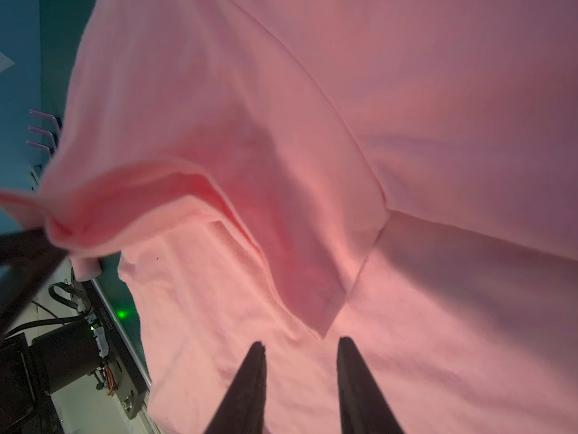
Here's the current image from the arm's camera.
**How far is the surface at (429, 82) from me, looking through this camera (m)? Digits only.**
0.093

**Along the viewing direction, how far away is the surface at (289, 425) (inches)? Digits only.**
6.9

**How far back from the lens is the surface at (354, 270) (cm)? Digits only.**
12.5

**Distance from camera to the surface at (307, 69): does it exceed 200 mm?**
no

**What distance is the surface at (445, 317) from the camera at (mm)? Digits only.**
107

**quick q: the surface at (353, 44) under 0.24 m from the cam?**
yes

